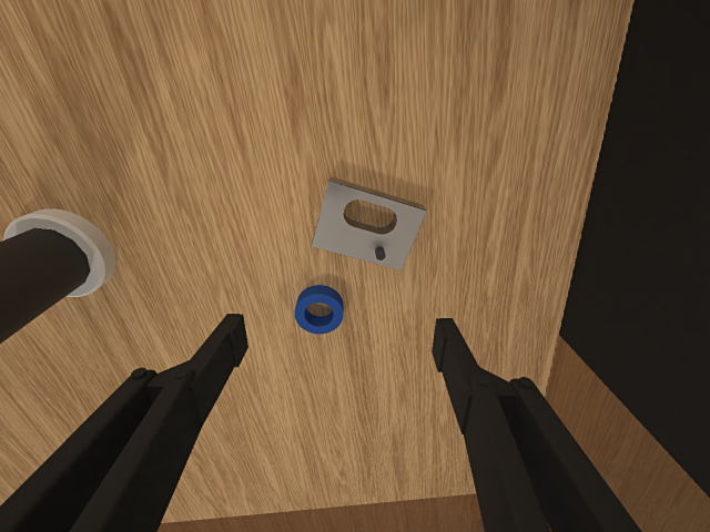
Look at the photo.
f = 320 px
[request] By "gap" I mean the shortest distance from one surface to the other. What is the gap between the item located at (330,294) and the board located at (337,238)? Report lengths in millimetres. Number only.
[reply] 50
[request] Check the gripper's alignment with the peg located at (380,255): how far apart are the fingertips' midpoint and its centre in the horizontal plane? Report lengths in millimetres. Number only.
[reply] 49
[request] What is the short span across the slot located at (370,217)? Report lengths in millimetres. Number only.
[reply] 27
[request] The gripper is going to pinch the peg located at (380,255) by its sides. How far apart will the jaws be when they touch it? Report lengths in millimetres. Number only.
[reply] 10
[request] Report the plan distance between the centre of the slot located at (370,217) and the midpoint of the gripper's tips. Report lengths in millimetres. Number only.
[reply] 27
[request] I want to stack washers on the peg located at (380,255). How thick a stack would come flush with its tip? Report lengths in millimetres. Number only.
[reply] 12
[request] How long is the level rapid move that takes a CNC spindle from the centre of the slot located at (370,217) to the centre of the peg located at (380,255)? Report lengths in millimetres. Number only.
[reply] 36
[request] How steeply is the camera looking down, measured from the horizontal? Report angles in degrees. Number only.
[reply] 63
